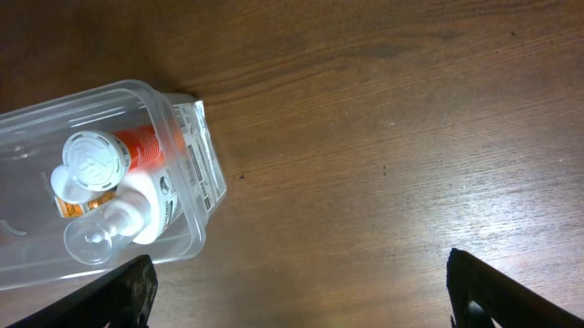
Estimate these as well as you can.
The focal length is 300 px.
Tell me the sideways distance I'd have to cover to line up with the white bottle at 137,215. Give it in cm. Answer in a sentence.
The left-right offset of the white bottle at 137,215 with respect to the end effector is 10.3 centimeters to the left.
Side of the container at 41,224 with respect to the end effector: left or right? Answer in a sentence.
In the photo, the container at 41,224 is found to the left of the gripper.
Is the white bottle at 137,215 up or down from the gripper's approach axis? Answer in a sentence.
For pointing at the white bottle at 137,215, the required vertical shift in the tool frame is down.
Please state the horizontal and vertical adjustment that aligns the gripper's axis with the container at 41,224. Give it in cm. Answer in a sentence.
The sideways and vertical offset from the gripper's axis to the container at 41,224 is 29.7 centimeters to the left and 14.1 centimeters down.
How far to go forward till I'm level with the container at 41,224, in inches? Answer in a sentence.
In the gripper's forward direction, the gap from the tips to the container at 41,224 measures 8.4 inches.
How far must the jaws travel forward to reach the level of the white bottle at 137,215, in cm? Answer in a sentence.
Counting only the direction the gripper points, the white bottle at 137,215 is ahead of the jaw tips by 9.4 centimeters.
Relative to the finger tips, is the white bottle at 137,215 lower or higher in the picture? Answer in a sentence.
The white bottle at 137,215 is higher in the picture.
